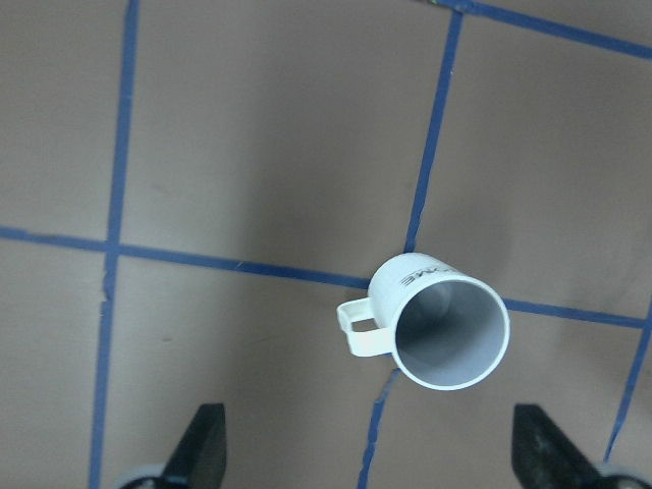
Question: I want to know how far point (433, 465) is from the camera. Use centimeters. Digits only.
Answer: 47.4

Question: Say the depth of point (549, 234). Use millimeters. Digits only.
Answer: 435

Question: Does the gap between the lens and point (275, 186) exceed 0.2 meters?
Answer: yep

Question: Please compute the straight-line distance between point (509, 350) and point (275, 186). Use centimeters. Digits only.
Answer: 27.2

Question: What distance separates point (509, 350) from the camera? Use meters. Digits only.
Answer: 0.456

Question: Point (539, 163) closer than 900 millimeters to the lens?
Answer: yep

